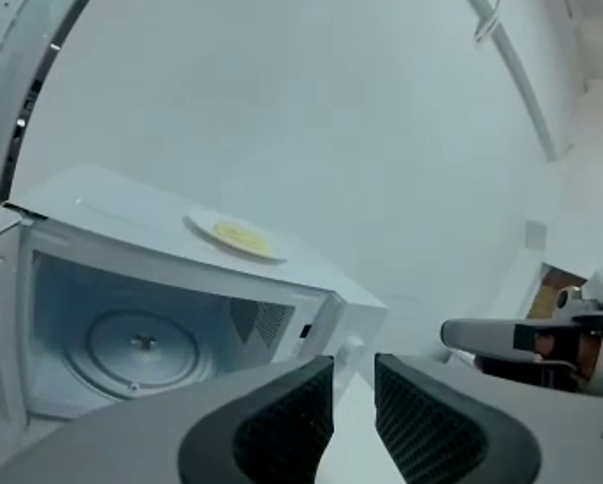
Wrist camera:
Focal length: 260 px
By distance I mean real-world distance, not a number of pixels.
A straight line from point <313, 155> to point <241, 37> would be 34.1 cm long.
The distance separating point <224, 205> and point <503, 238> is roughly 153.5 cm.
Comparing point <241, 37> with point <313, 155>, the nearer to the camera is point <241, 37>.
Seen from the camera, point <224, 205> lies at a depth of 64.9 cm.
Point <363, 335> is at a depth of 37.3 cm.
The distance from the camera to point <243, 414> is 6.9 cm.
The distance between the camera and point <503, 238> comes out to 130.1 cm.
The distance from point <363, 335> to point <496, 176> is 121.9 cm.
